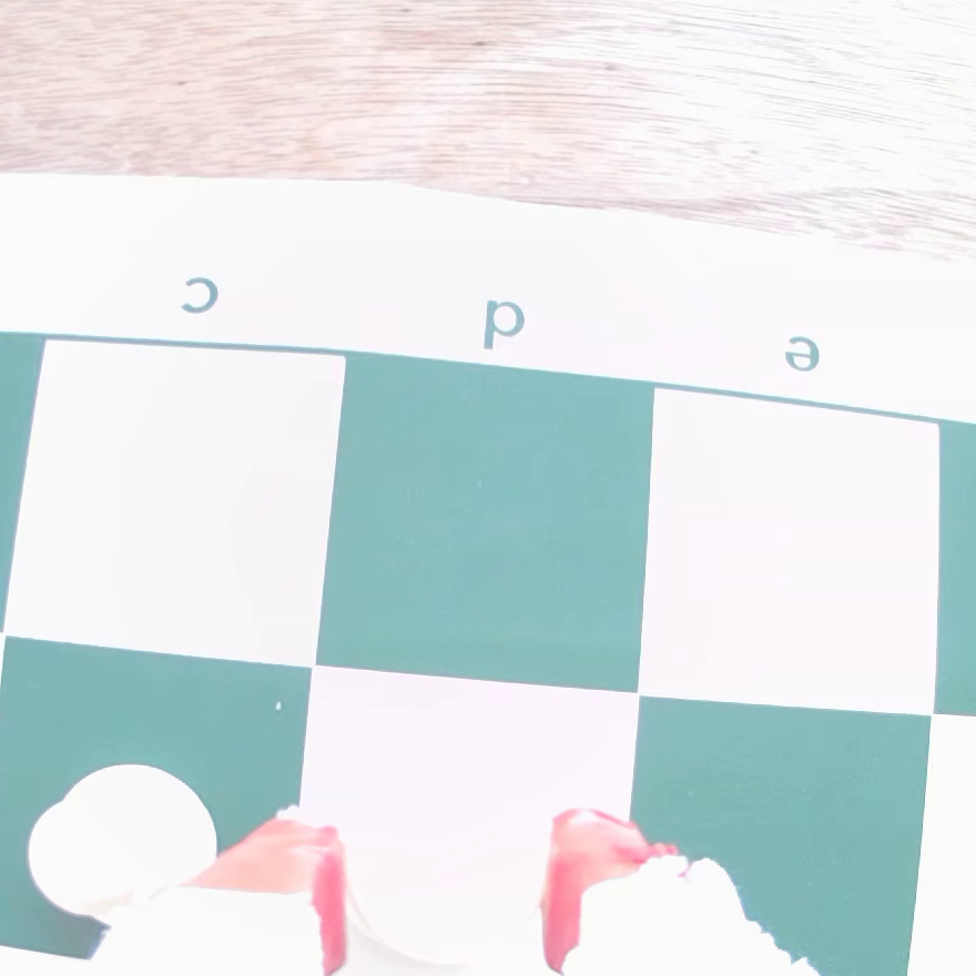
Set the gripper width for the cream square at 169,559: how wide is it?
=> Probably around 3.8 centimetres.
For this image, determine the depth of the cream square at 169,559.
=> Depth: 15.9 centimetres.
